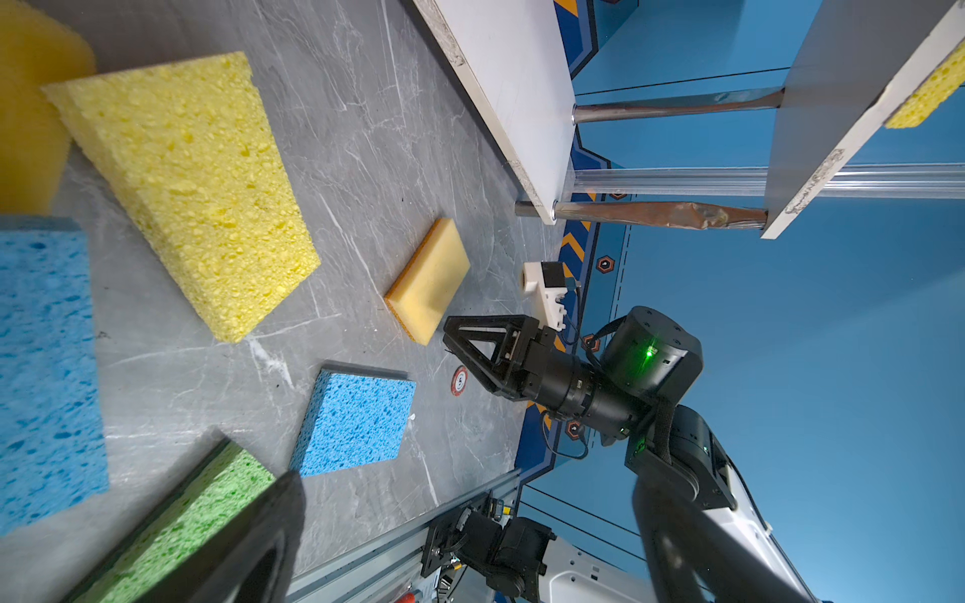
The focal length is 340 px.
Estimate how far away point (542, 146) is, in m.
0.453
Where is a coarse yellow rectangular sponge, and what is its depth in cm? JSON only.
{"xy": [169, 126], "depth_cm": 14.3}
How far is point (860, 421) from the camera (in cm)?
60.9
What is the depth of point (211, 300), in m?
0.172
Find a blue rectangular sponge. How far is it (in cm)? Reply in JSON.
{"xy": [357, 417], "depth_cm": 29.7}
